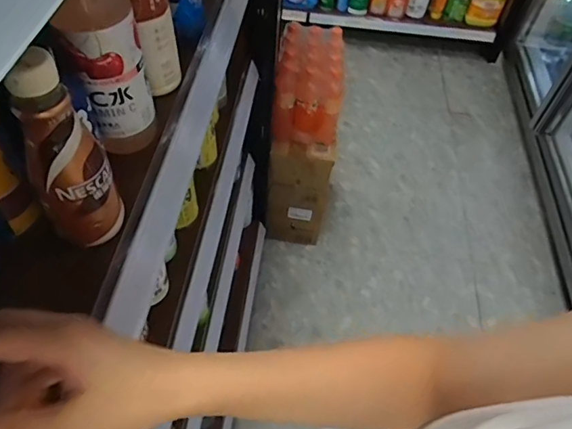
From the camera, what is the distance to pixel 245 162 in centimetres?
137.7

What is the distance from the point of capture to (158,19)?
0.463 meters

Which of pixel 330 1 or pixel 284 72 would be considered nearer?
pixel 284 72

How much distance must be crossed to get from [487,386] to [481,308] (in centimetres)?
156.3

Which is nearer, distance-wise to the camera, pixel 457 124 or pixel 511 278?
pixel 511 278

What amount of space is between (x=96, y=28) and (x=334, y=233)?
4.923ft

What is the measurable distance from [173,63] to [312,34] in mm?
975

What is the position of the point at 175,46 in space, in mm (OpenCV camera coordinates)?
(-117, -178, 508)

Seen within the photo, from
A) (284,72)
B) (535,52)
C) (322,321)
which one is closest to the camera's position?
(284,72)

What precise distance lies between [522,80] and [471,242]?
40.87 inches

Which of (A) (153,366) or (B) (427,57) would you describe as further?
(B) (427,57)

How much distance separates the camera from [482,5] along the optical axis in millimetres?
2468

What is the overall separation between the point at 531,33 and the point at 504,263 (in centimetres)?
134.2

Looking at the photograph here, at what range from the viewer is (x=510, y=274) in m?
1.780

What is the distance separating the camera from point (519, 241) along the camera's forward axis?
1803mm

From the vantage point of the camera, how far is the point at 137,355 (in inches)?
11.25

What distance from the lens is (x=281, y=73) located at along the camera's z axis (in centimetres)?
126.8

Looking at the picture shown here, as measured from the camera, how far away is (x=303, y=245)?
1.776 meters

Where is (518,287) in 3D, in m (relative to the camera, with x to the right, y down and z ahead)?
(0.837, 0.264, 1.757)

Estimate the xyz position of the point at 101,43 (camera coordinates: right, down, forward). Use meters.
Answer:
(-0.143, -0.132, 0.369)

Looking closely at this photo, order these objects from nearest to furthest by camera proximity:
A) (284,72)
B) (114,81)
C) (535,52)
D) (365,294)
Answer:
(114,81) → (284,72) → (365,294) → (535,52)

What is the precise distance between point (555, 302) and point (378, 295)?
61.6cm

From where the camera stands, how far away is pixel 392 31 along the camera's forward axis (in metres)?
2.572
